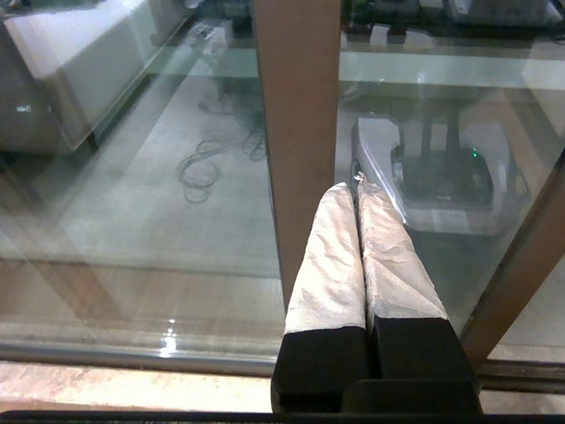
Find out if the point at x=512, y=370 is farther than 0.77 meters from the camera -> Yes
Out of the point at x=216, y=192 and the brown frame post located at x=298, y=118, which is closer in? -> The brown frame post located at x=298, y=118
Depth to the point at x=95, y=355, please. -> 1.189 meters
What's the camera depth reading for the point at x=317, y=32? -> 0.370 meters
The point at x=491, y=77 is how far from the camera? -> 0.446 meters
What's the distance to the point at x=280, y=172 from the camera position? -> 0.511 meters
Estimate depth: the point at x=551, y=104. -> 0.473 meters
